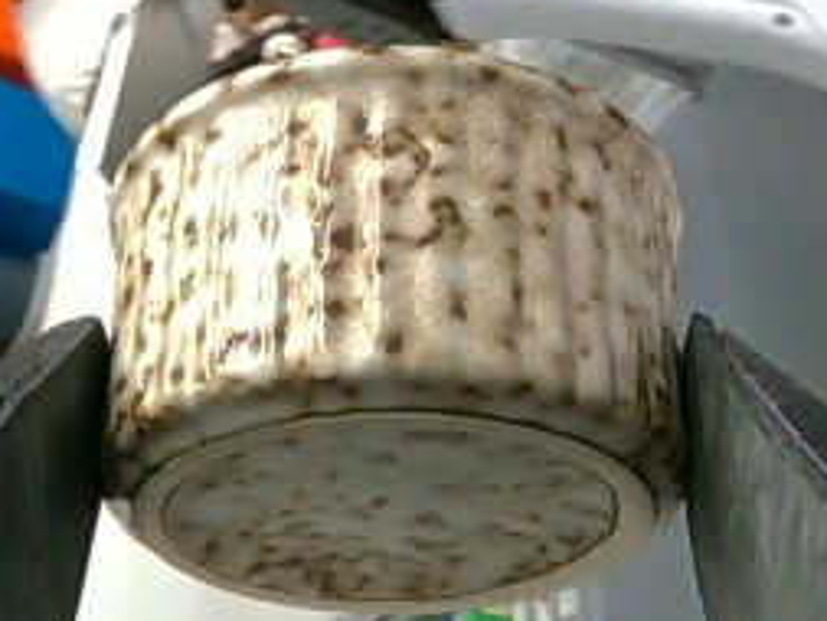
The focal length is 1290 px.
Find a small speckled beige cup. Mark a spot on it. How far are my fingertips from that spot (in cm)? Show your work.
Where the fingertips would meet: at (393, 349), depth: about 14.9 cm
Small speckled beige cup: at (397, 361), depth: about 11.8 cm
Ahead = object depth - fingertip depth = 11.8 - 14.9 = -3.1 cm
Right of the fingertips: about 0.1 cm
Down from the fingertips: about -0.3 cm
Total distance = sqrt(ahead^2 + right^2 + down^2) = sqrt((-3.1)^2 + 0.1^2 + (-0.3)^2) = 3.1 cm
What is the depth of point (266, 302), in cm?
12.3
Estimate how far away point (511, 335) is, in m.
0.12
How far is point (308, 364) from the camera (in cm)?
11.8
